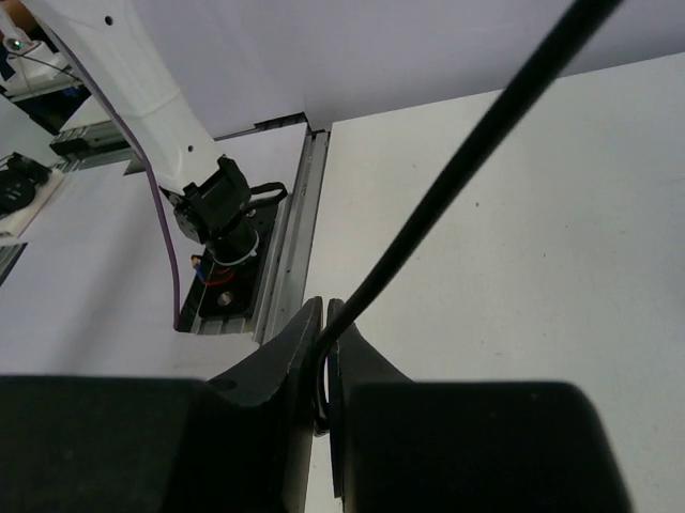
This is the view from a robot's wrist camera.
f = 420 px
The camera is separated from the point at (547, 113) by 0.580 m.
The distance from the camera to the point at (67, 335) is 0.559 m.
The point at (547, 113) and the point at (568, 364) are 0.381 m apart.
The point at (568, 364) is at a depth of 0.358 m.
The z-distance from the camera to the point at (547, 125) is 0.565 m.
From where the picture was taken, the point at (667, 415) is about 0.315 m away.
From the lens, the point at (484, 275) is about 0.441 m away.
Seen from the camera, the point at (603, 121) lies at a depth of 0.540 m.
